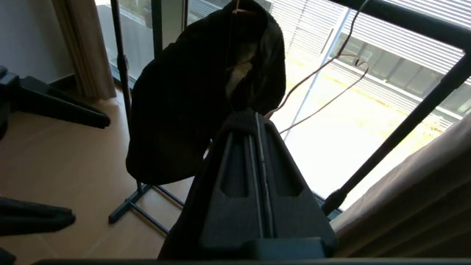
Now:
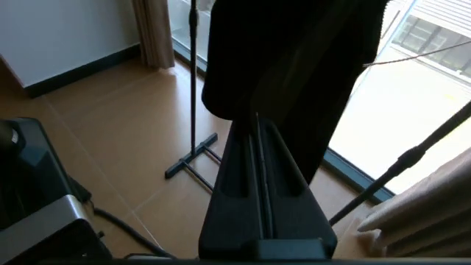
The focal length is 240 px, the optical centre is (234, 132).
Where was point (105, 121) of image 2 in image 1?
[35, 165]
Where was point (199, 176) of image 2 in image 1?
[149, 217]
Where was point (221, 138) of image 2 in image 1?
hidden
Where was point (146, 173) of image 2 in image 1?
[87, 220]
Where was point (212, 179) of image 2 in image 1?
[164, 219]
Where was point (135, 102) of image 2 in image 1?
[72, 139]
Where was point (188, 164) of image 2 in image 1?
[135, 204]
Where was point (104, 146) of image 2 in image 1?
[33, 194]
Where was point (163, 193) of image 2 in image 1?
[107, 241]
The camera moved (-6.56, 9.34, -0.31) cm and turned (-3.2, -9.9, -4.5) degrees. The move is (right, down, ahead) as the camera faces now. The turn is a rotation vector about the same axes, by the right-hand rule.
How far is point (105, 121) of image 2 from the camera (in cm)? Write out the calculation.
Match in image 1: (35, 165)
Lens distortion: small
Without the rotation = (35, 165) rotated by (3.2, 9.9, 4.5) degrees = (96, 136)
Parallax in y = 136 - 121 = 15 px
Pixels from centre = 136 - 132 = 4 px
Depth = (focal length * move down - pixels from centre * move ahead) / parallax = (240 * 9.34 - 4 * (-0.31)) / 15 = (2241.6 - (-1.24)) / 15 = 2242.84 / 15 = 149.5 cm
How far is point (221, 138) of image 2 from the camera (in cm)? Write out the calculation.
Match in image 1: hidden, so can't triangulate
Estimated depth ≈ 151.8 cm
